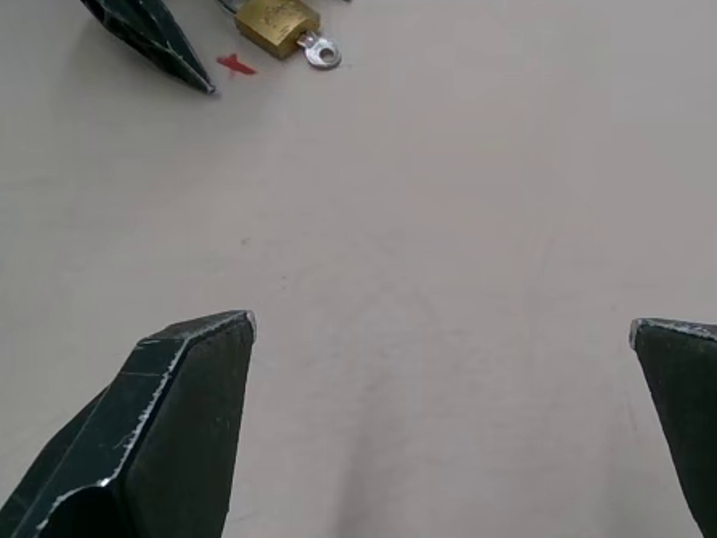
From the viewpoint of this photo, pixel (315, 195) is 202 mm away.
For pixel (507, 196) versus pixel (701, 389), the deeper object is pixel (507, 196).
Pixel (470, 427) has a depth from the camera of 163 mm.
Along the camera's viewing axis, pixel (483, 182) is 206 mm out.
